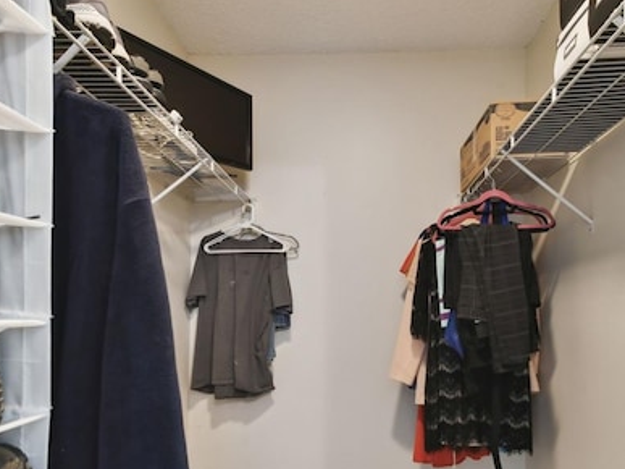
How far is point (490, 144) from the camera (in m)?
1.758
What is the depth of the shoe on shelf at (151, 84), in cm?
126.4
